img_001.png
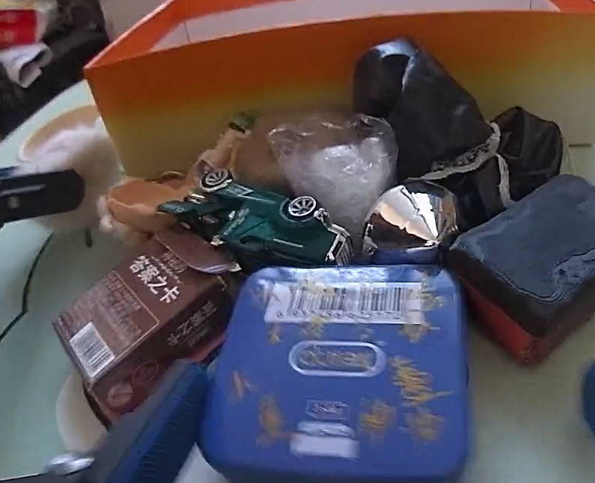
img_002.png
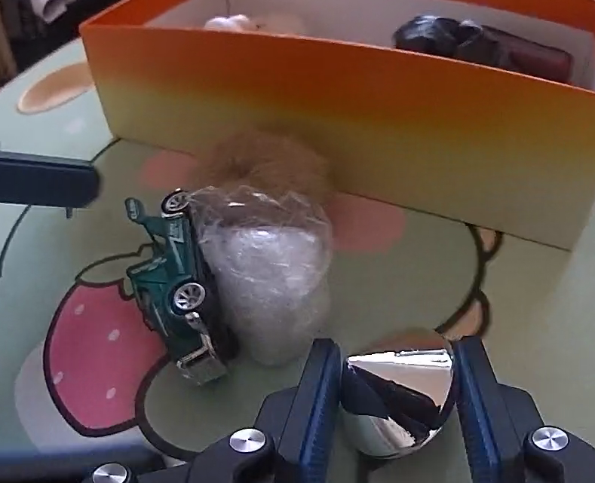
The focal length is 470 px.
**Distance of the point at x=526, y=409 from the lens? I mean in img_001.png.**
I'd estimate 4.3 in.

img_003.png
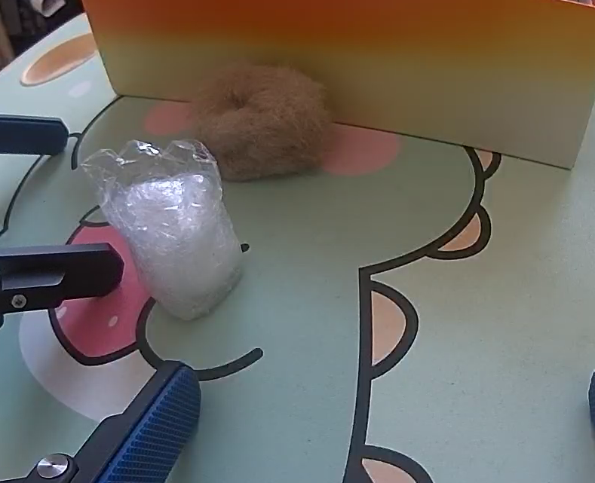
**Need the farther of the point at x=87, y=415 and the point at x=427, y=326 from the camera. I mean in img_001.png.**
Farther: the point at x=87, y=415

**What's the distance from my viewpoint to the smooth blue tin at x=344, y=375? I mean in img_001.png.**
4.1 in, roughly.

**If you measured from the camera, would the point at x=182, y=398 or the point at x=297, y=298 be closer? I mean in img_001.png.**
Looks like the point at x=182, y=398.

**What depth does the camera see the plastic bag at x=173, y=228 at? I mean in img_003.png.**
Around 4.6 in.

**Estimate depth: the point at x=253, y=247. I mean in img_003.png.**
5.9 in, roughly.

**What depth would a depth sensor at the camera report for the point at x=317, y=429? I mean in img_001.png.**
3.8 in or so.

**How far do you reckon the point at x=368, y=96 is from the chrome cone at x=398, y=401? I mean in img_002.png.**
I'd say 3.8 in.

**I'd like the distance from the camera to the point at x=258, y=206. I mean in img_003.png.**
Roughly 6.4 in from the viewpoint.

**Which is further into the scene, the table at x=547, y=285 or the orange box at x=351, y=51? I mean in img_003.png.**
That would be the orange box.

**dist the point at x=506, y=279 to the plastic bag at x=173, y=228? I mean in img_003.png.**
roughly 3.7 in

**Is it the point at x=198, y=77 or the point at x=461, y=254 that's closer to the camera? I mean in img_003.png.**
The point at x=461, y=254 is in front.

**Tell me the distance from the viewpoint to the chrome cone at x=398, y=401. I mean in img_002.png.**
4.1 in.

